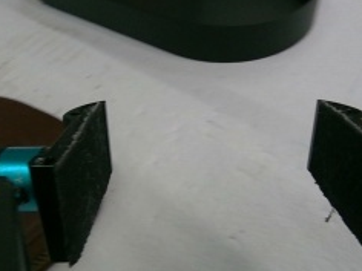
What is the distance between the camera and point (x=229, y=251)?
14.9 centimetres.
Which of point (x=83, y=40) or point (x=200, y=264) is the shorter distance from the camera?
Point (x=200, y=264).
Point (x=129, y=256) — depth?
15.1 centimetres.
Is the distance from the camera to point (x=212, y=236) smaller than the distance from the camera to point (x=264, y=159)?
Yes.
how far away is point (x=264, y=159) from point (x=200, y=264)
6.7 centimetres.
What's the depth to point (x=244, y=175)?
17.6 centimetres.
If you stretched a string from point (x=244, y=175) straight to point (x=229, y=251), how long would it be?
4.3 centimetres.
